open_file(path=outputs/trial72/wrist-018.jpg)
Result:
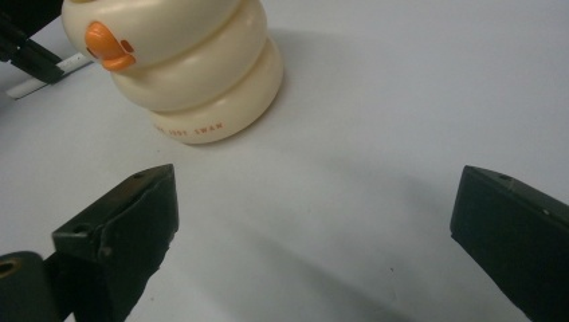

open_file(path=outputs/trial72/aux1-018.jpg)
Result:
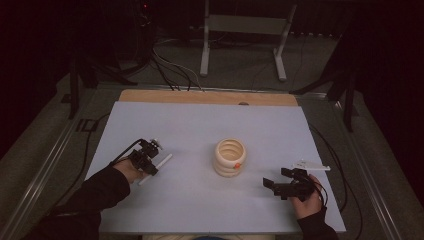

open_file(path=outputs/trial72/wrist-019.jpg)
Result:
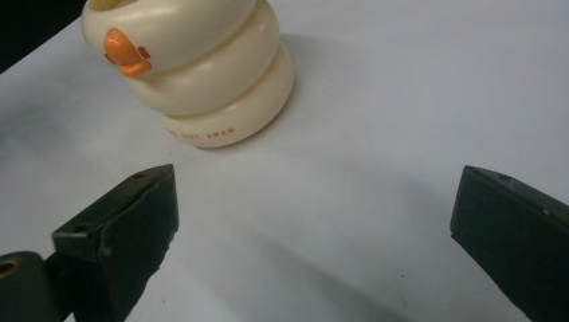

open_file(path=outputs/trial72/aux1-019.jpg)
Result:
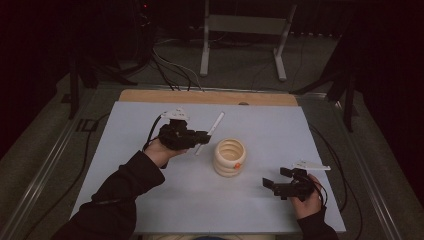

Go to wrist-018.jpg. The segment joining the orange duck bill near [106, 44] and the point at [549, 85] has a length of 216 millimetres.
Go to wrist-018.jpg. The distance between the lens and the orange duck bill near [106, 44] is 128 millimetres.
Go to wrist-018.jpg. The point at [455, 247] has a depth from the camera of 121 millimetres.
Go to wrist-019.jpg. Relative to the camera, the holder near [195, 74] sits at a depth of 151 millimetres.
